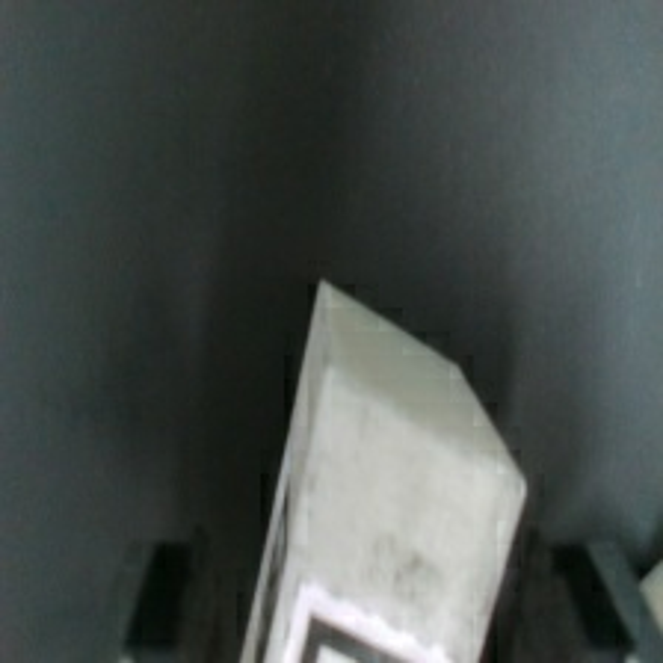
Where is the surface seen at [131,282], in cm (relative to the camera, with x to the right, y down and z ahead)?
(-3.8, -0.5, 8.8)

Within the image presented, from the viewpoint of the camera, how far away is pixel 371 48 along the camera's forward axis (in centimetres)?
8.5

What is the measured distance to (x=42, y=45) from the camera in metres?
0.08

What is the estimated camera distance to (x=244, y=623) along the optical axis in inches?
3.97

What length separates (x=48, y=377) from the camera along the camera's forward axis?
0.294 ft

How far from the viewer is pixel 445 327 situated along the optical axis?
0.09 m

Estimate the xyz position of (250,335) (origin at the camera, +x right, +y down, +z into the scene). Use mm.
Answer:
(-17, 1, 91)

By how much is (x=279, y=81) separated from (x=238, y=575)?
0.06m

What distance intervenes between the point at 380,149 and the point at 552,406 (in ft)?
0.16

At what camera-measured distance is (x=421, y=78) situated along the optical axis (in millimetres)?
86

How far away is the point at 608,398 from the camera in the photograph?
99 millimetres

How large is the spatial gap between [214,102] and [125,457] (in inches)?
1.70

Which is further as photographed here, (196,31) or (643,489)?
(643,489)

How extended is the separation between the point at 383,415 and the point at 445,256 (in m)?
0.04

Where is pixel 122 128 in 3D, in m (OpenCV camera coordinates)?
(-0.038, -0.020, 0.084)

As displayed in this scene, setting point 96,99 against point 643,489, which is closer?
point 96,99

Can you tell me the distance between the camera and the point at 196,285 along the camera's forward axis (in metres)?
0.09

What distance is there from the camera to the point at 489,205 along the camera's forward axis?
0.09 meters

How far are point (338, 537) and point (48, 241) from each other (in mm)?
62

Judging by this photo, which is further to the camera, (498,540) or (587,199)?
(587,199)

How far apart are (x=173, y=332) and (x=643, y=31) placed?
9.5 cm
